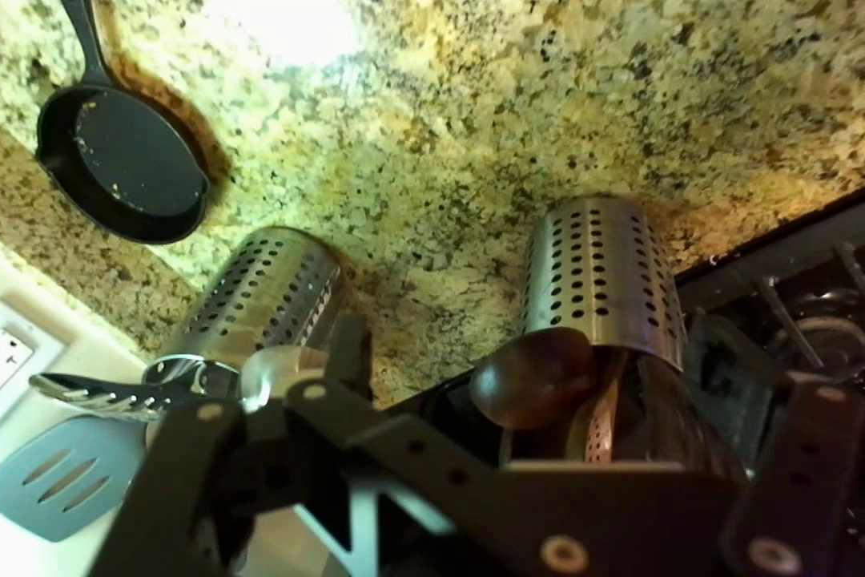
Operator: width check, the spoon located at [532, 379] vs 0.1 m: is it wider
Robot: Nope
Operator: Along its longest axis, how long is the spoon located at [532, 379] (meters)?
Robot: Roughly 0.076 m at its longest.
